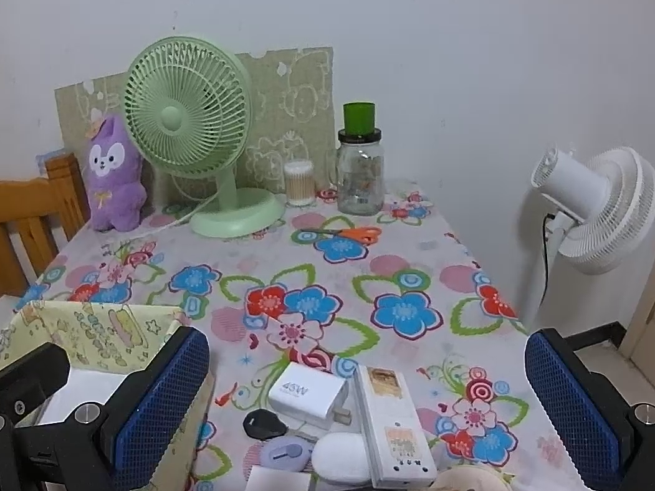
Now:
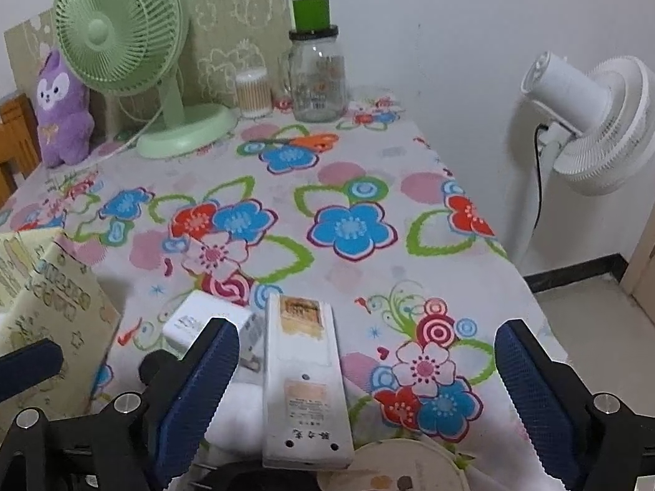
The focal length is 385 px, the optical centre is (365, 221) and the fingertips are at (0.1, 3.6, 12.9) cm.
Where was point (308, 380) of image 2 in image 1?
[400, 426]
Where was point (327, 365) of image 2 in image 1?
[409, 416]
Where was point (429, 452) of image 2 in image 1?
[485, 472]
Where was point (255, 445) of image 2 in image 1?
[364, 474]
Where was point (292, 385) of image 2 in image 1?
[390, 430]
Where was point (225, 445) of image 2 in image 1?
[335, 476]
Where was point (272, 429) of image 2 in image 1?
[382, 460]
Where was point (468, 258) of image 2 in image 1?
[498, 336]
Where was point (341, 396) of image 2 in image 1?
[423, 436]
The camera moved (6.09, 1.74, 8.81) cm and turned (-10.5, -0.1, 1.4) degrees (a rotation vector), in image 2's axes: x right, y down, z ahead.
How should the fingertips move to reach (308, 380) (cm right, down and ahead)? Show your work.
Match in image 1: (400, 426)
Lens distortion: too large to triangulate
Estimated depth: about 19.7 cm
Right of the camera: about -3.1 cm
Down from the camera: about 8.7 cm
Offset = (right, down, depth) - fingertips = (-3.1, 8.7, 19.7) - (0.1, 3.6, 12.9) = (-3.2, 5.1, 6.8) cm
If I closed now, would that point be between the fingertips? no
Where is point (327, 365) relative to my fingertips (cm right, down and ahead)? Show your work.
Match in image 1: (409, 416)
Lens distortion: too large to triangulate
Estimated depth: about 21.2 cm
Right of the camera: about -2.2 cm
Down from the camera: about 8.4 cm
Offset = (right, down, depth) - fingertips = (-2.2, 8.4, 21.2) - (0.1, 3.6, 12.9) = (-2.3, 4.8, 8.3) cm
If I closed now, would that point be between the fingertips? no
